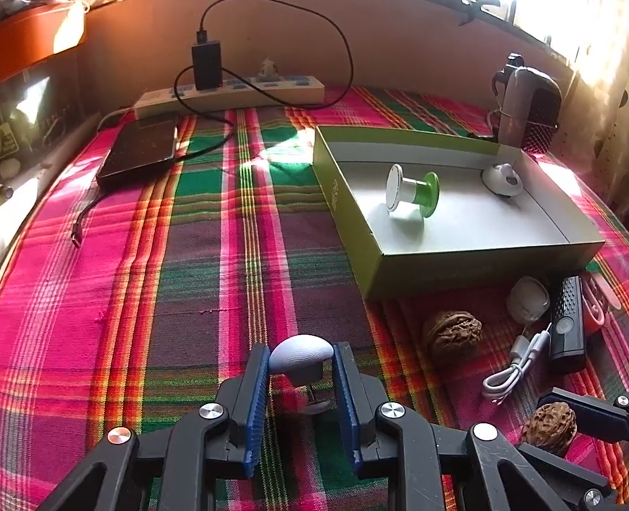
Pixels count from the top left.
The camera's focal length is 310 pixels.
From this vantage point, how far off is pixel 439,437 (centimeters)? 6.7 cm
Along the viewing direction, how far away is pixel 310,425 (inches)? 4.5 in
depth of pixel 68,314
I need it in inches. 5.3 in
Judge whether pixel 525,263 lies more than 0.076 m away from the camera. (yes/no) yes
